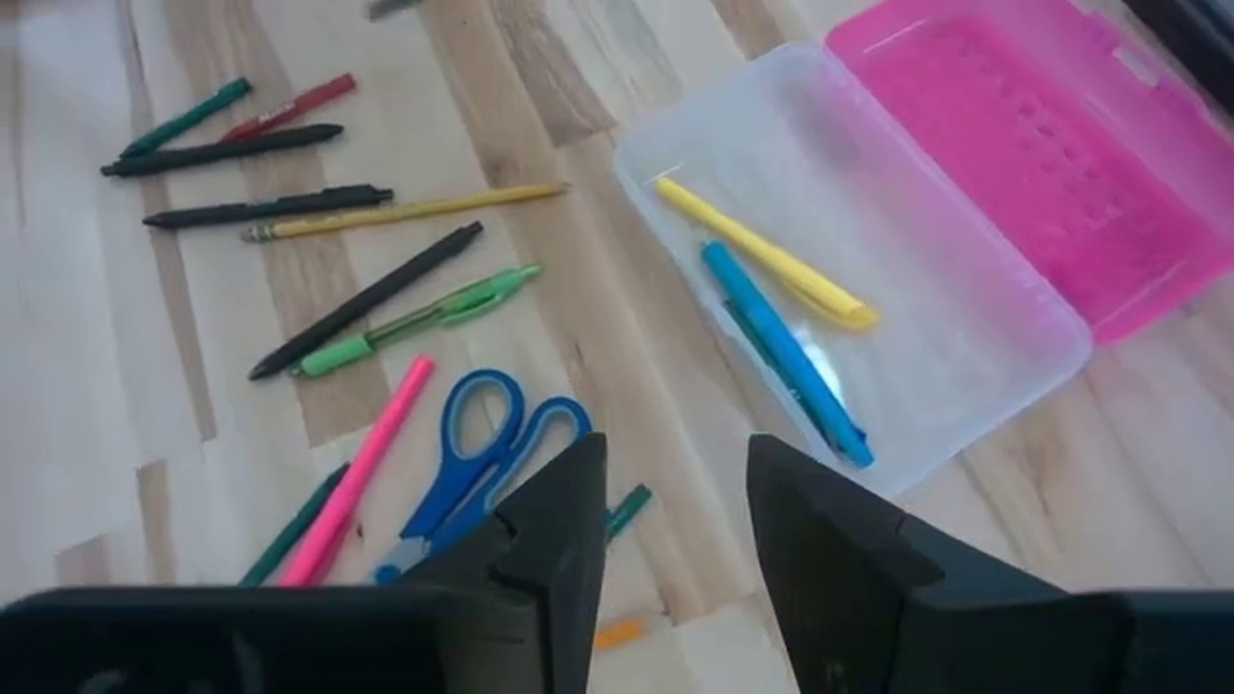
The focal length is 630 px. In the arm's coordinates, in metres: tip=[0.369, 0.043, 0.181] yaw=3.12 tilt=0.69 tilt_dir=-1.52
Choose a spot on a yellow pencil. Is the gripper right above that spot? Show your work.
Yellow pencil: pixel (403, 213)
Where the gripper would land: (664, 527)
Offset right in the picture ≈ -0.144 m
Offset up in the picture ≈ 0.170 m
Picture right, in the arm's axes = (cos(yaw), sin(yaw)) = (cos(3.12), sin(3.12)) = (-1.000, 0.022)
Picture up, in the arm's axes = (-sin(yaw), cos(yaw)) = (-0.022, -1.000)
Move = offset right × picture right + offset up × picture up = -0.144 × (-1.000, 0.022) + 0.170 × (-0.022, -1.000) = (0.140, -0.173) m
New position = tip + move = (0.369, 0.043) + (0.140, -0.173) = (0.509, -0.130) m
Distance to move = √(0.140² + (-0.173)²) = 0.223 m
Lined up (within 0.02 m)? 0.223 ≥ 0.02, so no
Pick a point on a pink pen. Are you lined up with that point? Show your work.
Pink pen: pixel (357, 469)
Where the gripper would land: (664, 527)
Offset right in the picture ≈ -0.148 m
Offset up in the picture ≈ 0.026 m
Picture right, in the arm's axes = (cos(yaw), sin(yaw)) = (cos(3.12), sin(3.12)) = (-1.000, 0.022)
Picture up, in the arm's axes = (-sin(yaw), cos(yaw)) = (-0.022, -1.000)
Move = offset right × picture right + offset up × picture up = -0.148 × (-1.000, 0.022) + 0.026 × (-0.022, -1.000) = (0.147, -0.029) m
New position = tip + move = (0.369, 0.043) + (0.147, -0.029) = (0.516, 0.014) m
Distance to move = √(0.147² + (-0.029)²) = 0.150 m
Lined up (within 0.02 m)? 0.150 ≥ 0.02, so no
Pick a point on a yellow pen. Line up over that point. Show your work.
Yellow pen: pixel (758, 249)
Where the gripper would land: (664, 527)
Offset right in the picture ≈ 0.051 m
Offset up in the picture ≈ 0.138 m
Picture right, in the arm's axes = (cos(yaw), sin(yaw)) = (cos(3.12), sin(3.12)) = (-1.000, 0.022)
Picture up, in the arm's axes = (-sin(yaw), cos(yaw)) = (-0.022, -1.000)
Move = offset right × picture right + offset up × picture up = 0.051 × (-1.000, 0.022) + 0.138 × (-0.022, -1.000) = (-0.054, -0.137) m
New position = tip + move = (0.369, 0.043) + (-0.054, -0.137) = (0.315, -0.094) m
Distance to move = √((-0.054)² + (-0.137)²) = 0.147 m
Lined up before moving (within 0.02 m)? 0.147 ≥ 0.02, so no
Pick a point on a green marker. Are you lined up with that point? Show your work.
Green marker: pixel (417, 317)
Where the gripper would land: (664, 527)
Offset right in the picture ≈ -0.127 m
Offset up in the picture ≈ 0.105 m
Picture right, in the arm's axes = (cos(yaw), sin(yaw)) = (cos(3.12), sin(3.12)) = (-1.000, 0.022)
Picture up, in the arm's axes = (-sin(yaw), cos(yaw)) = (-0.022, -1.000)
Move = offset right × picture right + offset up × picture up = -0.127 × (-1.000, 0.022) + 0.105 × (-0.022, -1.000) = (0.125, -0.108) m
New position = tip + move = (0.369, 0.043) + (0.125, -0.108) = (0.494, -0.065) m
Distance to move = √(0.125² + (-0.108)²) = 0.165 m
Lined up (within 0.02 m)? 0.165 ≥ 0.02, so no
